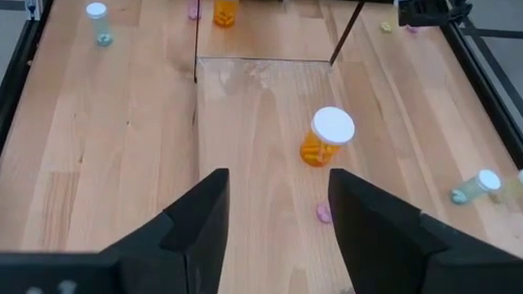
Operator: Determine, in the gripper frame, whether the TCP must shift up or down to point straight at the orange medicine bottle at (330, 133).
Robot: down
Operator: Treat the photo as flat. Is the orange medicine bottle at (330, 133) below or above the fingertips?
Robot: above
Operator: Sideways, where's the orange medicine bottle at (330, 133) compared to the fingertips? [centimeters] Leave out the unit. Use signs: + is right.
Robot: 8.1
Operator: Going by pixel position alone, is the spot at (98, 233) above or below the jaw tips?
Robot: below
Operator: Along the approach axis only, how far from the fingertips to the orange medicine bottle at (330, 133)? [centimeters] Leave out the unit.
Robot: 23.6
